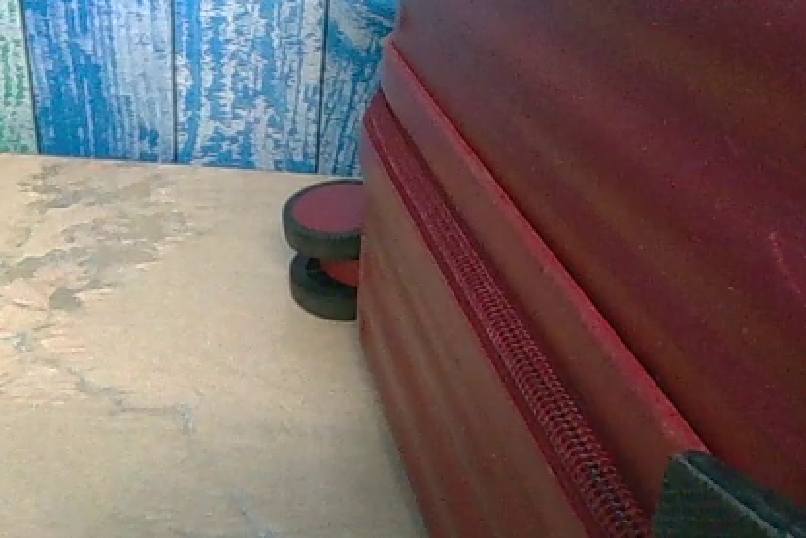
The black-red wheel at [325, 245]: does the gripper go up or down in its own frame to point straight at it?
down

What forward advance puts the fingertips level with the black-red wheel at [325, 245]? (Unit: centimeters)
22.5

